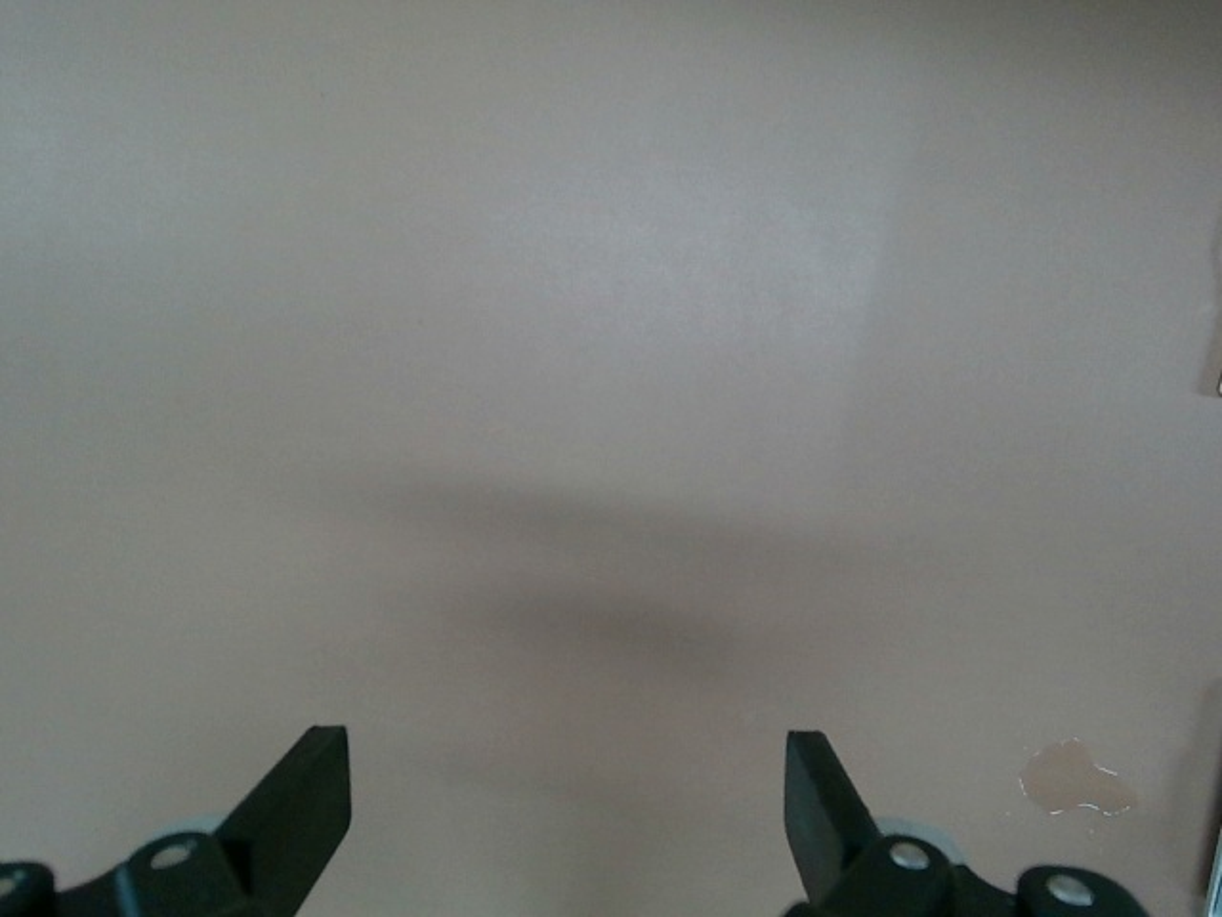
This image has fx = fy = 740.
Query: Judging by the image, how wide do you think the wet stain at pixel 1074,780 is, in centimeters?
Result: 5.1 centimeters or so.
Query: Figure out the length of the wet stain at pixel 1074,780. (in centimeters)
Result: I make the wet stain at pixel 1074,780 about 7.3 centimeters.
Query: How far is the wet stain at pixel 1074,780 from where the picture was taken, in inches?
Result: Maybe 22.1 inches.
